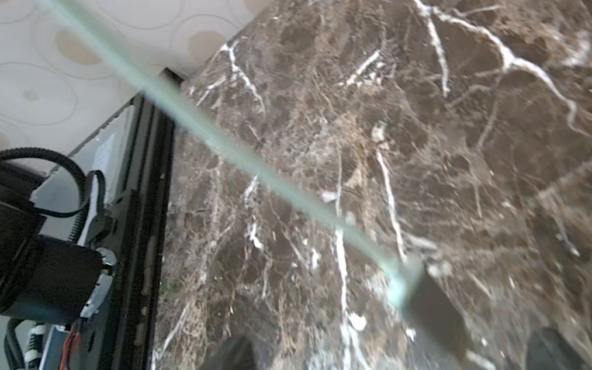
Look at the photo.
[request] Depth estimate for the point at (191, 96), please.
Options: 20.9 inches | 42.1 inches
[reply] 20.9 inches
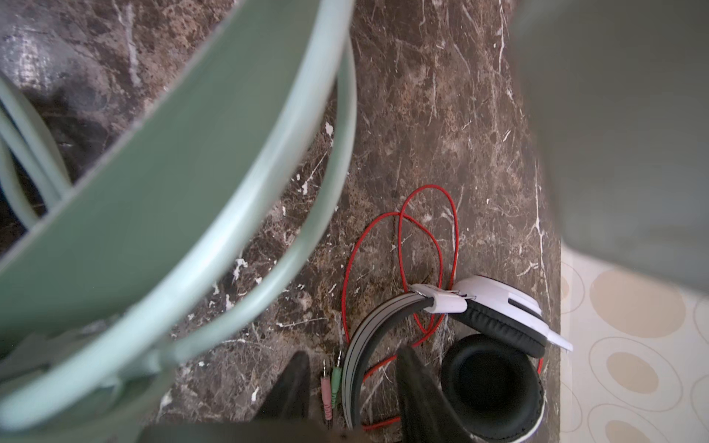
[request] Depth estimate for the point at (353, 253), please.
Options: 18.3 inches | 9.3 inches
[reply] 9.3 inches
